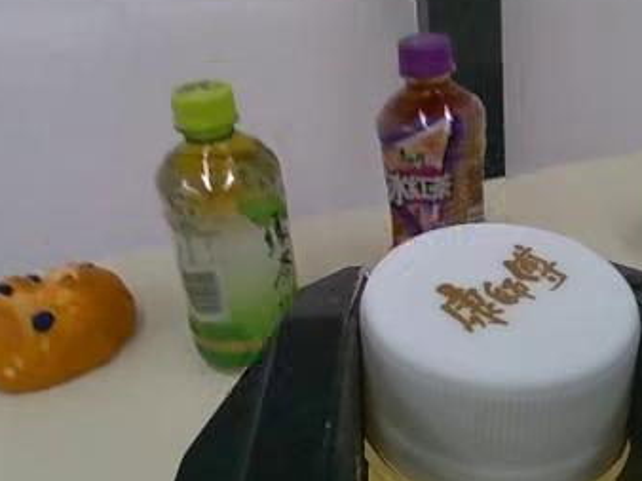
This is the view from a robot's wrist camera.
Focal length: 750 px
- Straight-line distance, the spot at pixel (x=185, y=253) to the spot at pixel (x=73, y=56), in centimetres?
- 31.2 centimeters
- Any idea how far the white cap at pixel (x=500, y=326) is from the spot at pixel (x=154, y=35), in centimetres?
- 59.8 centimeters
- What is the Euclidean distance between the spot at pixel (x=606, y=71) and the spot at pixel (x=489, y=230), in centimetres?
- 67.9 centimeters
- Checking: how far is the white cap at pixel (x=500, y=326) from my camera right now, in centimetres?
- 7.6 centimeters
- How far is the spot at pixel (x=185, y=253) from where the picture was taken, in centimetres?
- 38.4 centimeters
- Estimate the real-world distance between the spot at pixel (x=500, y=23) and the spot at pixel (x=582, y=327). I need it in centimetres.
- 63.2 centimeters
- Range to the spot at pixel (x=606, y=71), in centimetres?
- 69.9 centimeters
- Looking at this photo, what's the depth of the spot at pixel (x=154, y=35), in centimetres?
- 62.7 centimeters
